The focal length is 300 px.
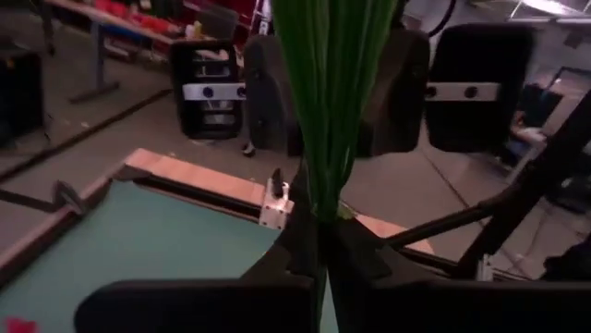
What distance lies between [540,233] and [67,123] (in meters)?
4.401

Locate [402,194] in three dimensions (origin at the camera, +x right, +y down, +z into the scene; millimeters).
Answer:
(1076, 260, 3070)

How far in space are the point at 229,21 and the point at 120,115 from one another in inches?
68.88

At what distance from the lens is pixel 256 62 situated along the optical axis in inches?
5.64

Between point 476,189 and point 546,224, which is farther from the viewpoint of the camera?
point 476,189

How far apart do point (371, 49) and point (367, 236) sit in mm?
50

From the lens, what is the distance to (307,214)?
97 mm

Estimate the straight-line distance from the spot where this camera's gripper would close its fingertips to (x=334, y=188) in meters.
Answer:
0.018

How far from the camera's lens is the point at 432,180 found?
3.701 meters

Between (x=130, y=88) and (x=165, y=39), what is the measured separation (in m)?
1.011

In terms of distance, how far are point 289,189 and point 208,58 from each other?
57.4 cm

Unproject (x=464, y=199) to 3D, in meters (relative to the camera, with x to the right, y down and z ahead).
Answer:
(1.902, 0.342, 3.394)

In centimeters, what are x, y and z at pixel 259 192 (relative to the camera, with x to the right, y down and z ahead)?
(-9.1, 5.6, 71.0)

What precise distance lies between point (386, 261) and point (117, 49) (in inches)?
203.93

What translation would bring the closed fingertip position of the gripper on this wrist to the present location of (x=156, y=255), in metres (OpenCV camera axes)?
(-0.229, 0.115, 0.353)

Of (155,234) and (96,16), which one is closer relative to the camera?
(155,234)

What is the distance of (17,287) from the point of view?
36.1cm

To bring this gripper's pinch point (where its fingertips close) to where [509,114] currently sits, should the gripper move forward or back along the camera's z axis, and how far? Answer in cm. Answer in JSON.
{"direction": "forward", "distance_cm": 4.8}

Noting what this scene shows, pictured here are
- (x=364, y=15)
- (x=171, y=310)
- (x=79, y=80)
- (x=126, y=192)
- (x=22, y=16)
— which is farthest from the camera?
(x=22, y=16)

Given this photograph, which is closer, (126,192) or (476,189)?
(126,192)

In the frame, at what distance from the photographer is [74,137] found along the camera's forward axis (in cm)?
216.6

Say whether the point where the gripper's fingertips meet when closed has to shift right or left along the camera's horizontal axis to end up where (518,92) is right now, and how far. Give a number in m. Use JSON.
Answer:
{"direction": "right", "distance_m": 0.104}

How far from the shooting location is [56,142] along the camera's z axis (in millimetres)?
2035

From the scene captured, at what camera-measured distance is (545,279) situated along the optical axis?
2.282 feet

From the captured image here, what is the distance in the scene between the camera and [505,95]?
6.18 inches

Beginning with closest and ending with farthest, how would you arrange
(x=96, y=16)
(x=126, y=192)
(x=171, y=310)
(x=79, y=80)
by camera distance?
(x=171, y=310)
(x=126, y=192)
(x=96, y=16)
(x=79, y=80)

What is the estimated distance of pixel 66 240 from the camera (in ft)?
1.427
